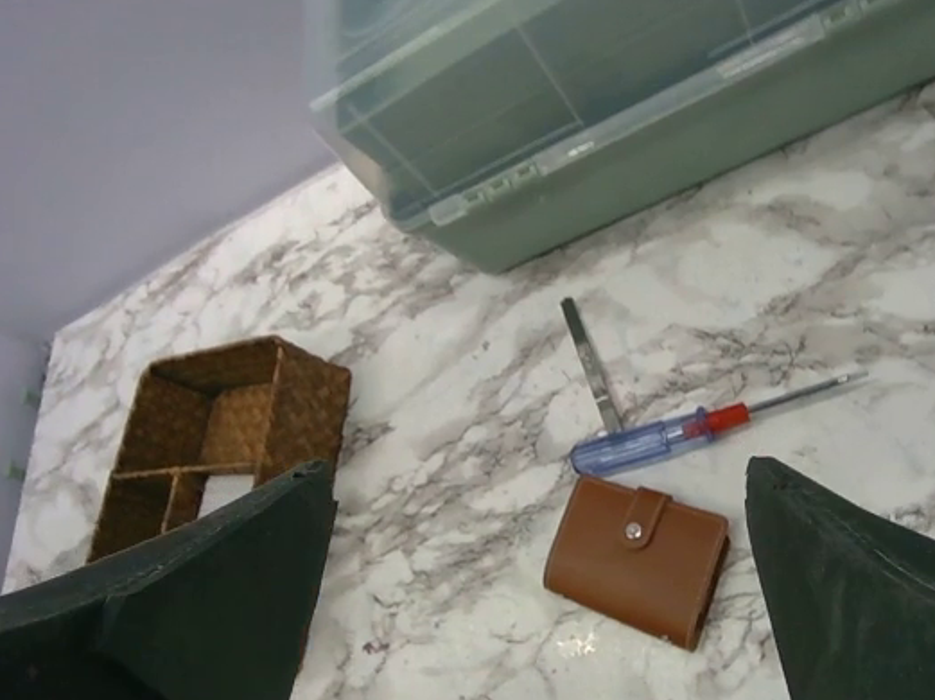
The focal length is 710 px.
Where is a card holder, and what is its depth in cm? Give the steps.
Location: (636, 555)
Edge pixels: (561, 527), (715, 586)
Apparent size = sqrt((715 - 561)**2 + (586 - 527)**2) = 165 px
Actual size ~ 10.5 cm
Depth = focal length * actual size / apparent size = 710 * 10.5 / 165 = 45.2 cm
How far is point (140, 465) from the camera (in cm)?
63.4
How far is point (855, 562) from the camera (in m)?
0.093
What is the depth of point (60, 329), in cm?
93.7
